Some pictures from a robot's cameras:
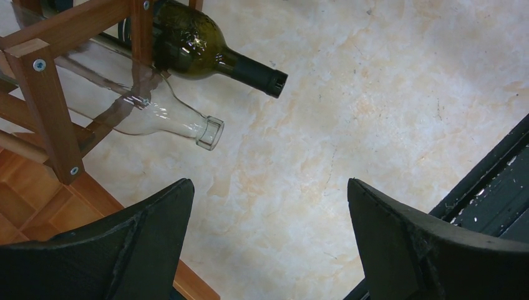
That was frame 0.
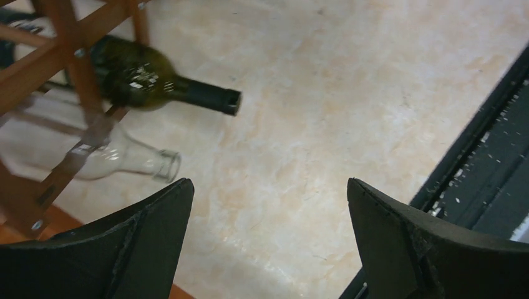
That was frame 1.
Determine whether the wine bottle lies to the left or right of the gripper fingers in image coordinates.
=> left
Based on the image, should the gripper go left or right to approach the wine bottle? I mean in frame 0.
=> left
